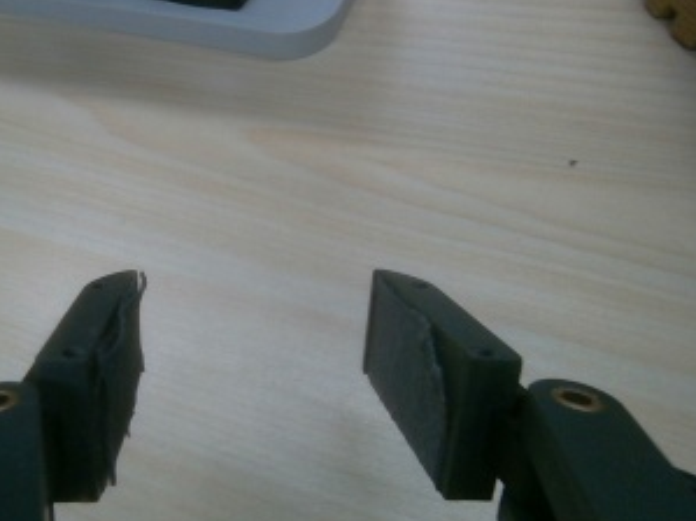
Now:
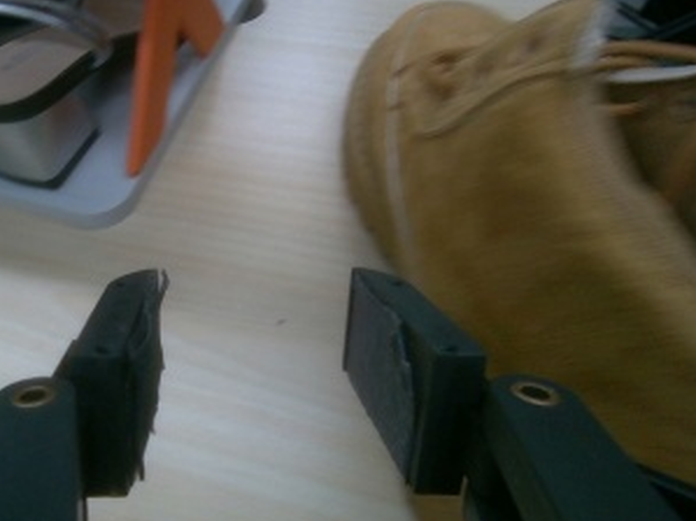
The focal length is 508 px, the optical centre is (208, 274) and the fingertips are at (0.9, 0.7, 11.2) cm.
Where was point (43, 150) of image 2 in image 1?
out of view
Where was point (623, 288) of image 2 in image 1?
out of view
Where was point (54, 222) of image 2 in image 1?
[233, 53]
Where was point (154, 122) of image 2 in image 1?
out of view
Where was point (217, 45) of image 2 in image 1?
out of view
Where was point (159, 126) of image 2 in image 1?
out of view
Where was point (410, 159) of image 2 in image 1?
out of view
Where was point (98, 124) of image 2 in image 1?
out of view
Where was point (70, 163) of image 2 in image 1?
out of view
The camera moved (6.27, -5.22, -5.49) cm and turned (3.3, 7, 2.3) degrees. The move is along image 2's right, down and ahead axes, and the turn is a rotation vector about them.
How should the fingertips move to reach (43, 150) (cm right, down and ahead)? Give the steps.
Match in image 1: out of view, so can't triangulate
Depth by eye ≈ 25.3 cm
Right of the camera = (x - centre x) * depth / focal length = (43 - 208) * 25.3 / 508 = -8.2 cm
Down from the camera = (y - centre y) * depth / focal length = (150 - 274) * 25.3 / 508 = -6.2 cm
Offset = (right, down, depth) - fingertips = (-8.2, -6.2, 25.3) - (0.9, 0.7, 11.2) = (-9.1, -6.9, 14.1) cm
Between the fingers? no
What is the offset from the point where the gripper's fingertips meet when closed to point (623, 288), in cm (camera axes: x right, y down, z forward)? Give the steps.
Match in image 1: out of view, so can't triangulate
Depth by eye ≈ 12.9 cm
Right of the camera ≈ 10.7 cm
Down from the camera ≈ 0.4 cm
Offset = (right, down, depth) - fingertips = (10.7, 0.4, 12.9) - (0.9, 0.7, 11.2) = (9.8, -0.3, 1.7) cm
Between the fingers? no
